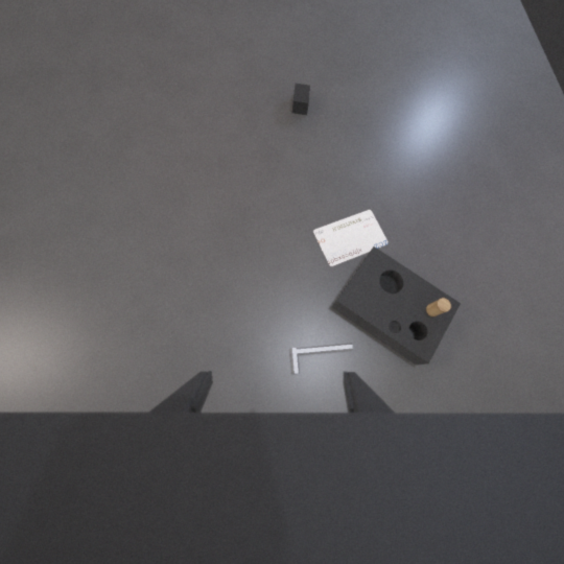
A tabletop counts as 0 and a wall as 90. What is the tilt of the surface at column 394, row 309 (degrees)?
0
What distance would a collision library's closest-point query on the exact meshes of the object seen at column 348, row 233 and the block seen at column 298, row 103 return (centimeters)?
17.0
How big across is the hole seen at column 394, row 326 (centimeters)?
1.5
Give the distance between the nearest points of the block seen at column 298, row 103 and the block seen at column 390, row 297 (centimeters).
22.8
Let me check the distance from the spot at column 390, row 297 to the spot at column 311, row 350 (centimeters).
10.9
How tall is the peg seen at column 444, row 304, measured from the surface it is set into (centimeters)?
2.7
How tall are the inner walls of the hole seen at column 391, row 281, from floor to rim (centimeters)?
1.9
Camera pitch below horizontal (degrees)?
73
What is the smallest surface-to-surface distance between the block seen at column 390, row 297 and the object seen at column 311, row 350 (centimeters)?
2.3
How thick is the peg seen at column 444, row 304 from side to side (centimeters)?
1.5
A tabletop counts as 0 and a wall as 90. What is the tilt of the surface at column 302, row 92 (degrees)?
0
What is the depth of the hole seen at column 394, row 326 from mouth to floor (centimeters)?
0.5
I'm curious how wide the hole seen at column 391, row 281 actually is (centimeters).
2.9
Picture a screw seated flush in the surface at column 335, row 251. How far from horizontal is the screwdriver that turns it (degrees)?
90
